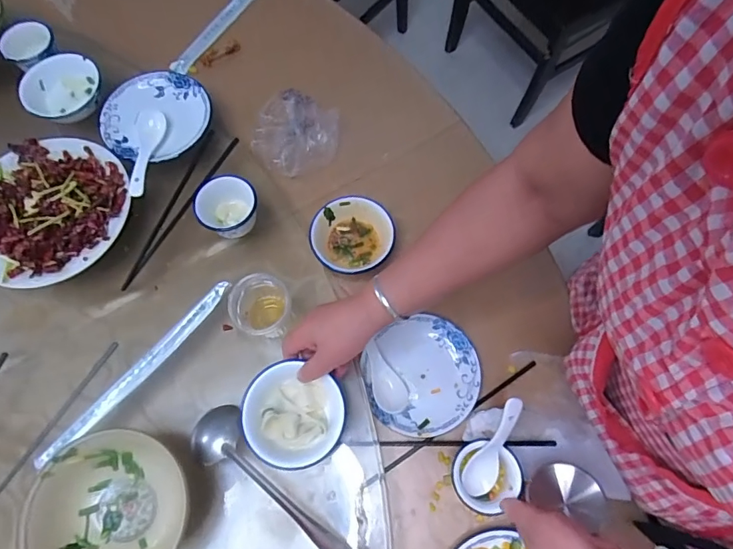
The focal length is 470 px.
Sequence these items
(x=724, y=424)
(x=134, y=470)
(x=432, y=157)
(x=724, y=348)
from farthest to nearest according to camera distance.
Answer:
(x=432, y=157)
(x=134, y=470)
(x=724, y=424)
(x=724, y=348)

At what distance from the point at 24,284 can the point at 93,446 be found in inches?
9.35

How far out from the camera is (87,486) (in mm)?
507

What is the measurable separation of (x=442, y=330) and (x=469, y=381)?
7.2cm

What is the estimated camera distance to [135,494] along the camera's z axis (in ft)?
1.687

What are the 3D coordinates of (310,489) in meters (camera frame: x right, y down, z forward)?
(-0.065, 0.247, 0.534)

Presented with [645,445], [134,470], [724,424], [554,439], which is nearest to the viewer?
[724,424]

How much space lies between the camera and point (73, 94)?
2.304 ft

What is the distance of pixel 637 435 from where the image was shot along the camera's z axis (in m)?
0.436

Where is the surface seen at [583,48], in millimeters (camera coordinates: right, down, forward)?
(637, -666, 1369)

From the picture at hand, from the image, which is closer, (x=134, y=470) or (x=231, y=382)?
(x=134, y=470)

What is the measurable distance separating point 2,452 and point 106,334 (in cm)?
18.3

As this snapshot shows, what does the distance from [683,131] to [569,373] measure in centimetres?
33.3

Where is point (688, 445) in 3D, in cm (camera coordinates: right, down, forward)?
(18.5, 9.8, 26.7)

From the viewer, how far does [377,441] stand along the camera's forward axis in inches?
22.74

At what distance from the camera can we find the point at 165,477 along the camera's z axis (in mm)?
486

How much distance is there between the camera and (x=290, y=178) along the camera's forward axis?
0.694 meters

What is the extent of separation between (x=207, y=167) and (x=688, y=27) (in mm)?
607

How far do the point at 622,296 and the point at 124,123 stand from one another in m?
0.682

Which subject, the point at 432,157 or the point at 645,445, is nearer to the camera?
the point at 645,445

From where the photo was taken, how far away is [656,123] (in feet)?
0.786

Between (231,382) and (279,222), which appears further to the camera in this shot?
(279,222)

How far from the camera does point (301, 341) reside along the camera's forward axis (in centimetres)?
50.7
